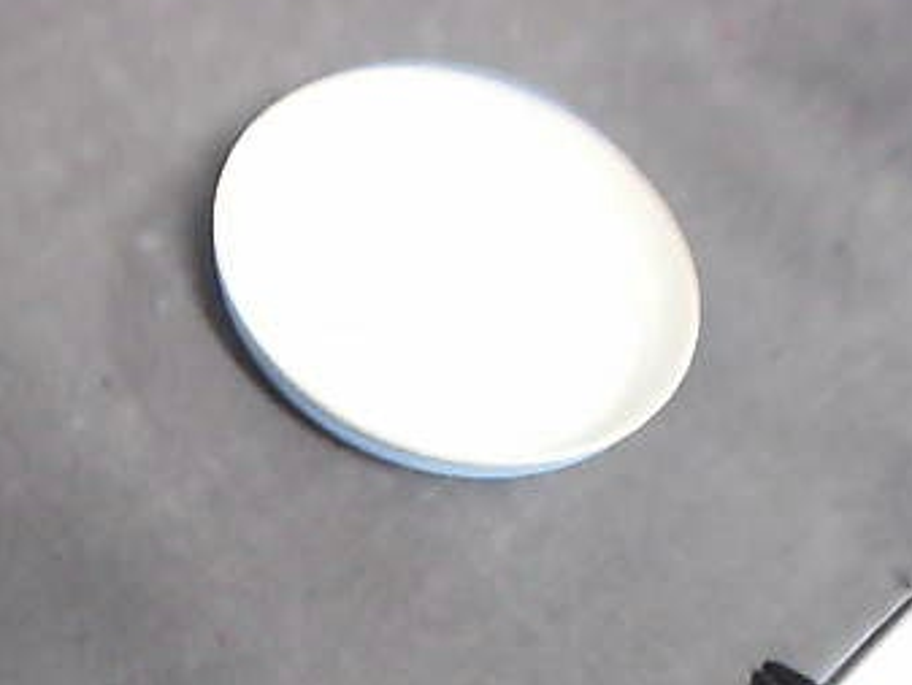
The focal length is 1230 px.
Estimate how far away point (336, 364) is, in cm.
48.5
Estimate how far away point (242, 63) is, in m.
0.566
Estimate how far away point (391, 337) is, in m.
0.497
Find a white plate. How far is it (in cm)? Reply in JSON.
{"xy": [456, 274], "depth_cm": 51.9}
